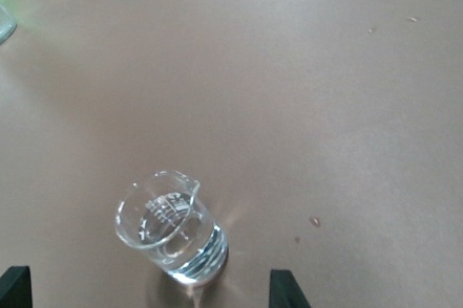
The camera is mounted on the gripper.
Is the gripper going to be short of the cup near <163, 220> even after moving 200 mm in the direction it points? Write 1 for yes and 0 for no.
0
